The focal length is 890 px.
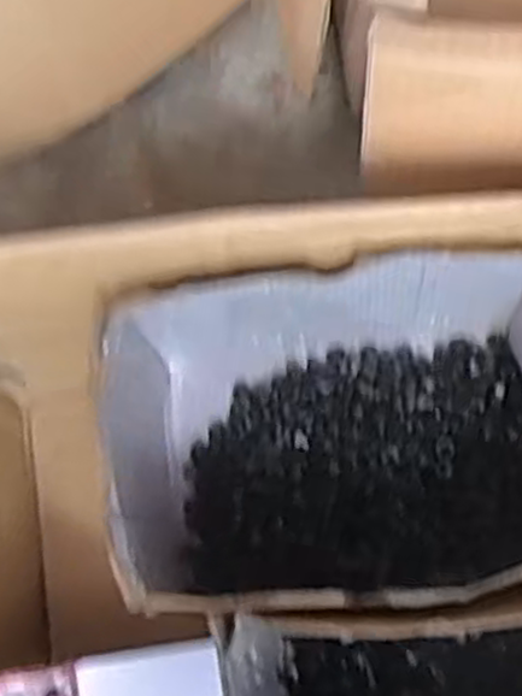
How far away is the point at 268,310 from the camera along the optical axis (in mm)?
502

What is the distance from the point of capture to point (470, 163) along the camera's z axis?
17.86 inches

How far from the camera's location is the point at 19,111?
559mm

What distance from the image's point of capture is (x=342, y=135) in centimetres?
57.3

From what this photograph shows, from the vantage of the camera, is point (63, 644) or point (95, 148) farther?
point (95, 148)

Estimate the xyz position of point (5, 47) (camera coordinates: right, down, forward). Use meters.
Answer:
(-0.133, -0.157, 0.539)

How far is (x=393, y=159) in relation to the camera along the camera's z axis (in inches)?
17.93

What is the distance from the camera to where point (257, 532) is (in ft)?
1.480

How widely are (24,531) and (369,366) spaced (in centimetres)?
19.9

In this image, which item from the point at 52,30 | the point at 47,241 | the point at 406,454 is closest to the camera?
the point at 47,241

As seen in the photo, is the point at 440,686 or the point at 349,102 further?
the point at 349,102

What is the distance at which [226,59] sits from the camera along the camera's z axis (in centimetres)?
59.4

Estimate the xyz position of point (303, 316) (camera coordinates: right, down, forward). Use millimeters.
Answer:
(24, -16, 500)

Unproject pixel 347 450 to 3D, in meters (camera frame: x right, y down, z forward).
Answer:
(0.047, 0.055, 0.472)

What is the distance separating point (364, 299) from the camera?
0.497 m

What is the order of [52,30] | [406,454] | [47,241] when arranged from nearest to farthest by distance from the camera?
[47,241], [406,454], [52,30]

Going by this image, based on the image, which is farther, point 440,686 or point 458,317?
point 458,317

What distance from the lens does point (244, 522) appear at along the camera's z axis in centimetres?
45.7

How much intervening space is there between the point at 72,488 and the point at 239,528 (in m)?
0.095

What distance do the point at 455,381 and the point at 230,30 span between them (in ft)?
0.889

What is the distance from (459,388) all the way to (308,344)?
8.7 cm

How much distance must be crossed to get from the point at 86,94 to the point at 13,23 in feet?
0.172

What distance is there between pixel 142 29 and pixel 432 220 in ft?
0.840
